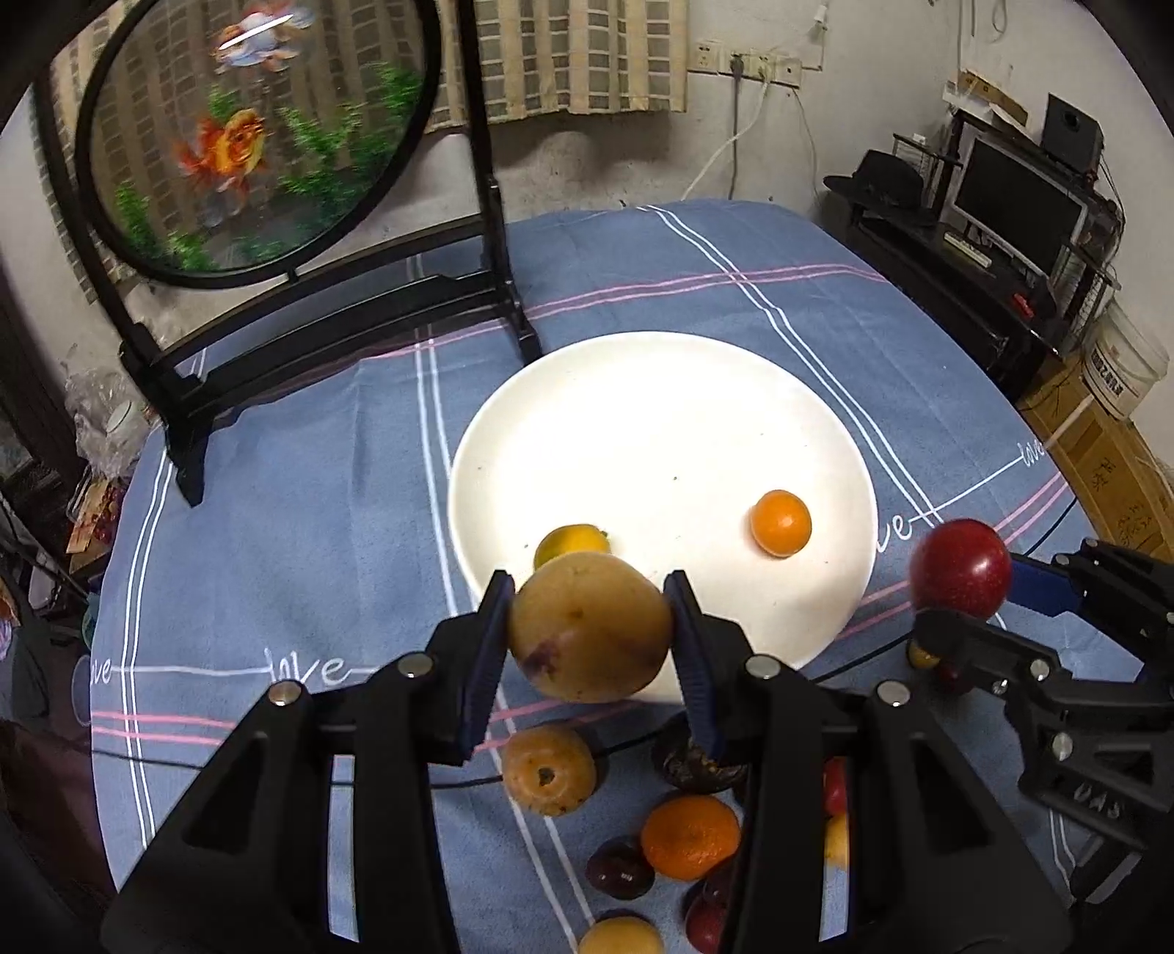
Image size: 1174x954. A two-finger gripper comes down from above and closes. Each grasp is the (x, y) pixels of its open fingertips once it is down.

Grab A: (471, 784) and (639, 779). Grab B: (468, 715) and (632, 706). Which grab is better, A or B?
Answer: A

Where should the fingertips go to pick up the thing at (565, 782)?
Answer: [[514, 713], [593, 820]]

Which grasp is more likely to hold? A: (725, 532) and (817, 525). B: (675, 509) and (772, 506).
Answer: A

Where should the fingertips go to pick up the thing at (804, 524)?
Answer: [[734, 504], [813, 561]]

